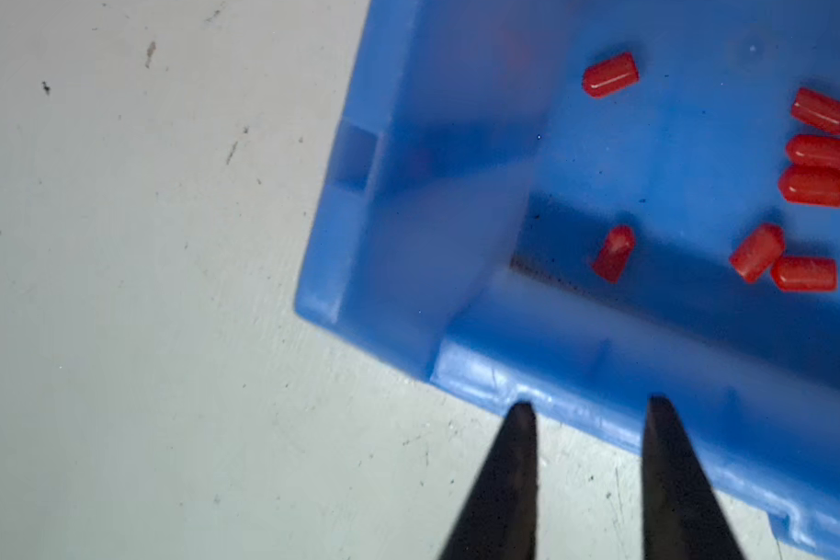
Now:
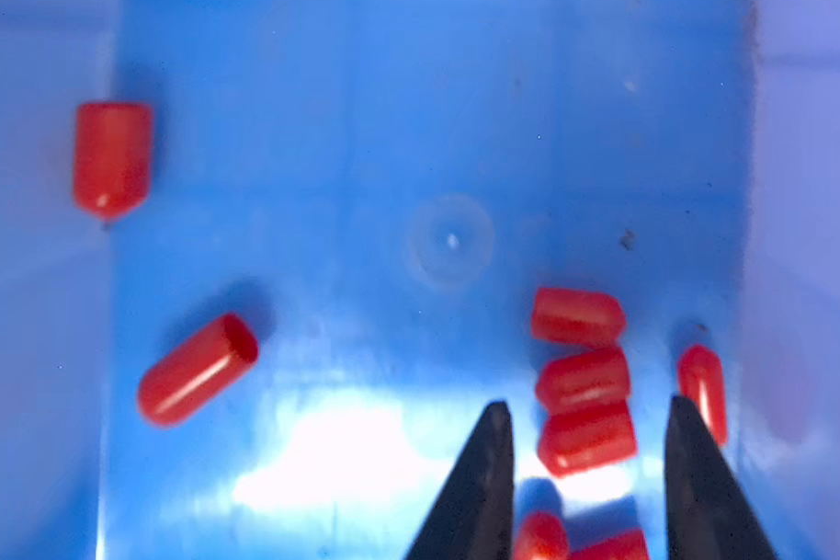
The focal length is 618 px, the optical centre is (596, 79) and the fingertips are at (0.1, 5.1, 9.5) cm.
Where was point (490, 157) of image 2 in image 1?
[784, 6]
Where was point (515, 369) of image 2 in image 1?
[777, 132]
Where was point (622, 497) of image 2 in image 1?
[827, 231]
